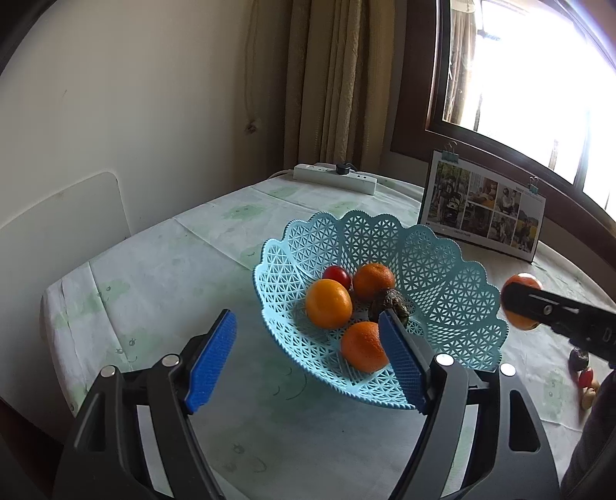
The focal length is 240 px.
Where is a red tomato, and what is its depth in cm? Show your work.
Pixel: (330, 271)
Opposite edges: (325, 269), (351, 281)
Size in pixels = sqrt((351 - 325)^2 + (281 - 269)^2) = 29 px
Actual size ≈ 2.7 cm
Depth = focal length * actual size / size in pixels = 240 * 2.7 / 29 = 22.3 cm
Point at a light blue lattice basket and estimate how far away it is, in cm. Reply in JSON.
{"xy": [447, 292], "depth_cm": 21.1}
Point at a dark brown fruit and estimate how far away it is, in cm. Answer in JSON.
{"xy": [388, 299], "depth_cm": 17.7}
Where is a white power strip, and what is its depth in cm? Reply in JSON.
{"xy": [360, 183], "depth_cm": 48.2}
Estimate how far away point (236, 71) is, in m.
0.56
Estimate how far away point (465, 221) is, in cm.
34.8
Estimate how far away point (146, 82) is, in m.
0.37
